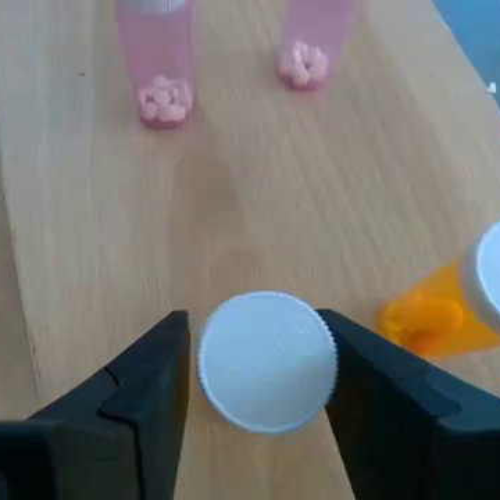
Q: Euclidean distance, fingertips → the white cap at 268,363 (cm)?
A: 2.6
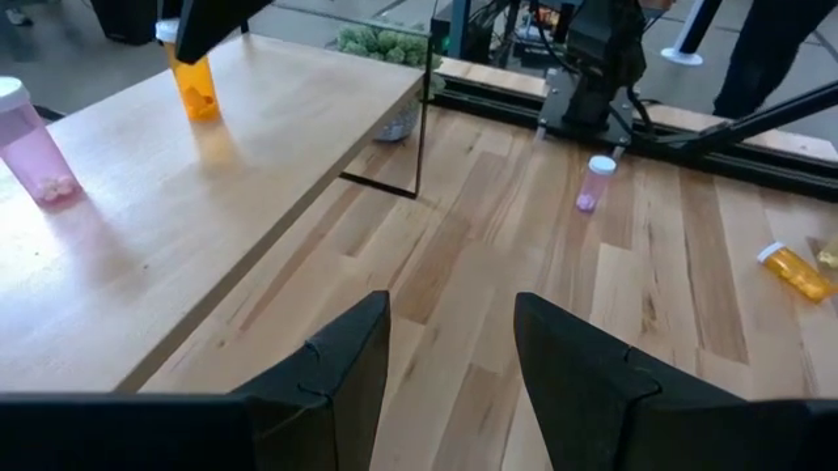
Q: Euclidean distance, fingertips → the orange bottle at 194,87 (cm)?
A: 28.0
